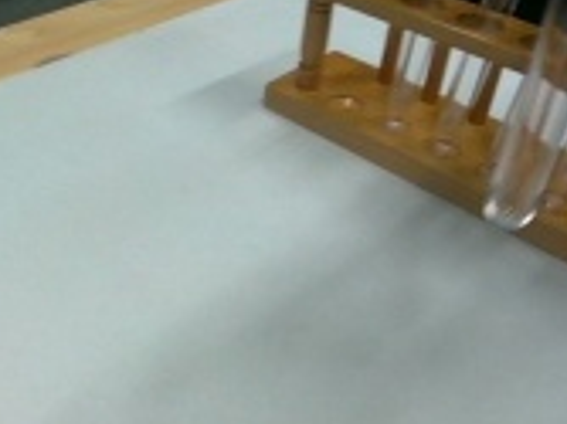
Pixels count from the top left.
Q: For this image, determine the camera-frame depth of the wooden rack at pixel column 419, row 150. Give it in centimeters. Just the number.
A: 38.0
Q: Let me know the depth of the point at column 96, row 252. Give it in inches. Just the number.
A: 12.4
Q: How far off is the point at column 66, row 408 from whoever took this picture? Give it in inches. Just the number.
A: 10.0
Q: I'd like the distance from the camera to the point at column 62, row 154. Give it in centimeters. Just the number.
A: 36.8
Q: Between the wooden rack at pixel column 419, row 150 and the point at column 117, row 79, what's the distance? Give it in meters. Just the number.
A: 0.183
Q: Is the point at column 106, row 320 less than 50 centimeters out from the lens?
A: yes
